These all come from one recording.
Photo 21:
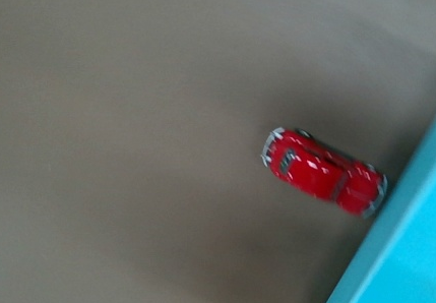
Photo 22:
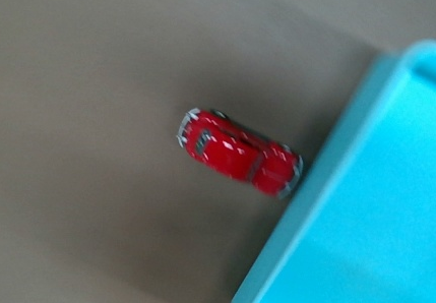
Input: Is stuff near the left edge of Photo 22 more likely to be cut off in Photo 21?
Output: No.
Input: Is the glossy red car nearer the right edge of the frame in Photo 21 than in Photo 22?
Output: Yes.
